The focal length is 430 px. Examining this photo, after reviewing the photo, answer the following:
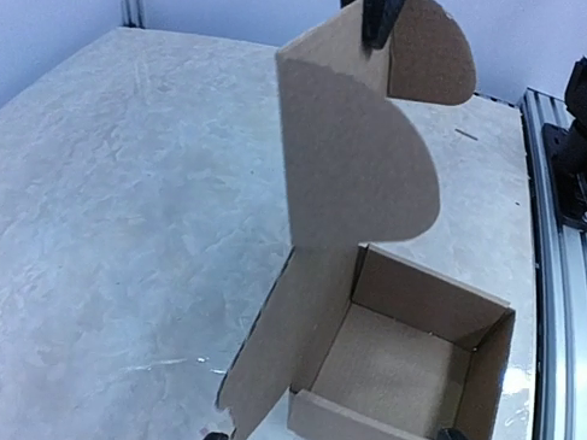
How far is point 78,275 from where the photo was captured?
32.7 centimetres

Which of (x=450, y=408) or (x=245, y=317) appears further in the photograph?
(x=245, y=317)

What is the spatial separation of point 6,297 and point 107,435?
0.16 m

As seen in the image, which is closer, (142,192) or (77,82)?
(142,192)

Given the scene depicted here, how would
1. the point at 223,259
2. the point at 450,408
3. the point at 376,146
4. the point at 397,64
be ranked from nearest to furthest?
the point at 376,146
the point at 397,64
the point at 450,408
the point at 223,259

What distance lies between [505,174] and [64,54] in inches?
27.39

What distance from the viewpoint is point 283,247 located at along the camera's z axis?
1.169 ft

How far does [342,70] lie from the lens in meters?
0.12

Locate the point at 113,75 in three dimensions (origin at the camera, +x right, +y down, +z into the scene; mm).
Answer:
(-263, -210, 560)

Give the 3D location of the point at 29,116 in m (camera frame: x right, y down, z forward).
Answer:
(-0.359, -0.142, 0.492)

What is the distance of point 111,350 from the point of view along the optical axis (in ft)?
0.93

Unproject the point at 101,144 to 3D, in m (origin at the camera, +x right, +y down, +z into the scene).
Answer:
(-0.219, -0.087, 0.449)

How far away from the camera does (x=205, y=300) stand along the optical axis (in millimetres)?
318

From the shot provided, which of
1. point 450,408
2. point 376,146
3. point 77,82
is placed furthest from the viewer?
point 77,82

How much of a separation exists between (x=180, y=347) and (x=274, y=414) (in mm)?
83

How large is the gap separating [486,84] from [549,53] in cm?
11.9

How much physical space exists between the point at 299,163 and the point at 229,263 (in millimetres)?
252

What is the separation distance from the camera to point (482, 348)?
0.26 m

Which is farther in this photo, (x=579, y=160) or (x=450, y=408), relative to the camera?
(x=579, y=160)

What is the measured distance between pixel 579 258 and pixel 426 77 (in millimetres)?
309

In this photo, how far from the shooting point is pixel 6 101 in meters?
0.54

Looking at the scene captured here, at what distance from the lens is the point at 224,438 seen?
0.09 meters

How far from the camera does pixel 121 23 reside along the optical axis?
0.73 metres
